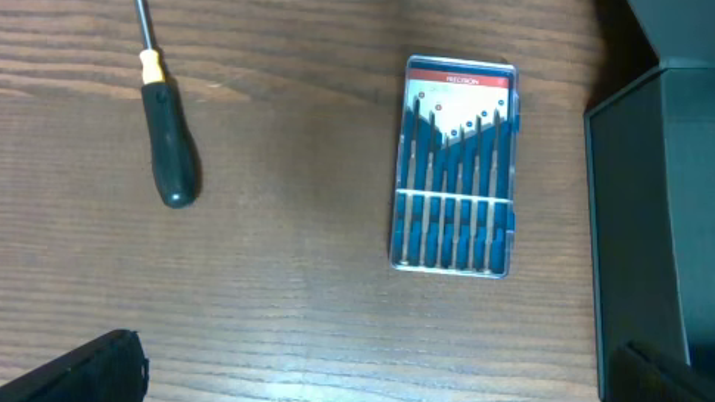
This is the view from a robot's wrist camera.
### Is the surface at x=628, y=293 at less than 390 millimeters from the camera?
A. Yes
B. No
A. Yes

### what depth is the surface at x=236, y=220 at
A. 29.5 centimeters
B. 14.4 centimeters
A. 29.5 centimeters

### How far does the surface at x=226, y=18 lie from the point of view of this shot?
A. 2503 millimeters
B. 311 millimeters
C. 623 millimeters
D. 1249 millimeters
B. 311 millimeters

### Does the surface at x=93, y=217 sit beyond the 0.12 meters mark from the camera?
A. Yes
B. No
A. Yes

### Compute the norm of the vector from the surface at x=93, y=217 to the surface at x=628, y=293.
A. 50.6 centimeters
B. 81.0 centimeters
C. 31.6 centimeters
C. 31.6 centimeters

